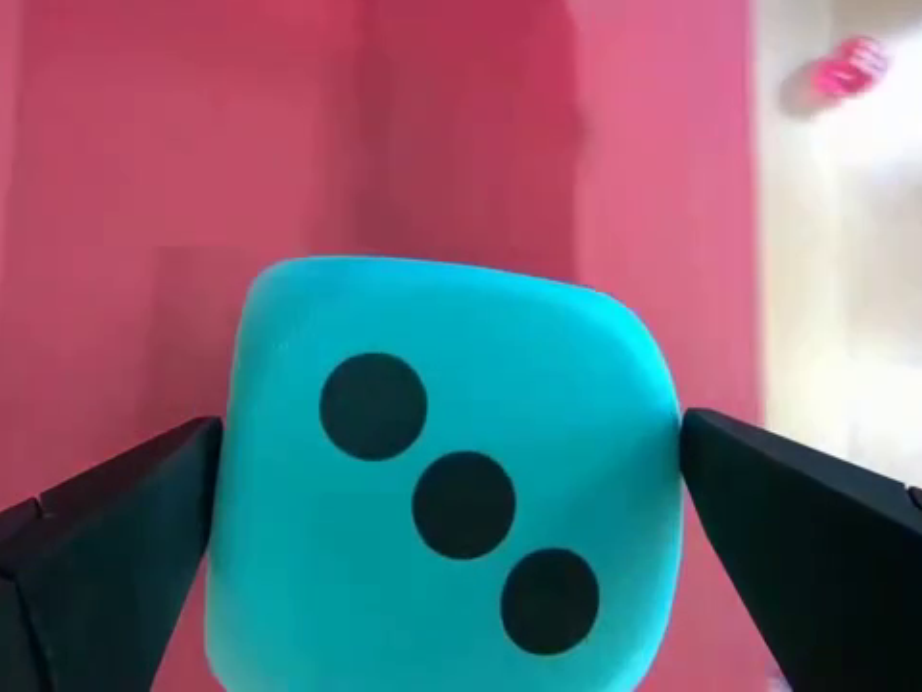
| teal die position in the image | column 450, row 483 |
